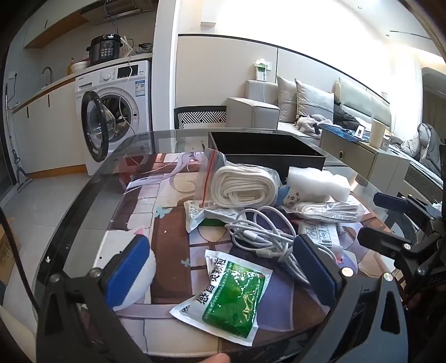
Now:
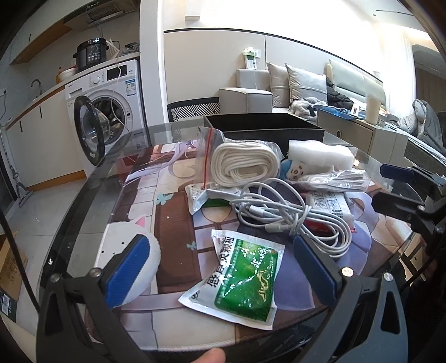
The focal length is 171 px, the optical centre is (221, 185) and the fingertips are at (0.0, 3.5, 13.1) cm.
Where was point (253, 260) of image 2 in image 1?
[241, 282]
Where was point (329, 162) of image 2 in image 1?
[326, 191]
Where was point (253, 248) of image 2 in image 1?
[243, 271]
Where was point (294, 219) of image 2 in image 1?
[284, 247]
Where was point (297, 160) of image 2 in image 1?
[295, 187]
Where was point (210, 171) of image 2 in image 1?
[209, 190]
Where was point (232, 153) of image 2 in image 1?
[232, 176]
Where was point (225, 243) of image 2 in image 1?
[217, 264]
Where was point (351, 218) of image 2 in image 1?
[340, 249]
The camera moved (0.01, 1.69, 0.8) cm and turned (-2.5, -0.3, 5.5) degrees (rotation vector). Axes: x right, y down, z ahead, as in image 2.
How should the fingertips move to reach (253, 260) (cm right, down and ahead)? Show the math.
Same point in image 1: (241, 282)
Lens distortion: too large to triangulate
Depth by eye ≈ 12.8 cm
Right of the camera ≈ 2.6 cm
Down from the camera ≈ 6.1 cm
Offset = (right, down, depth) − fingertips = (2.6, 6.1, 12.8) − (0.0, 3.5, 13.1) = (2.6, 2.6, -0.3) cm
Between the fingers? no
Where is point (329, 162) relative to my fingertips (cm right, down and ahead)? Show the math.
Same point in image 1: (326, 191)
Lens distortion: too large to triangulate
Depth by eye ≈ 19.0 cm
Right of the camera ≈ 14.0 cm
Down from the camera ≈ -3.1 cm
Offset = (right, down, depth) − fingertips = (14.0, -3.1, 19.0) − (0.0, 3.5, 13.1) = (14.0, -6.6, 5.9) cm
Between the fingers? no
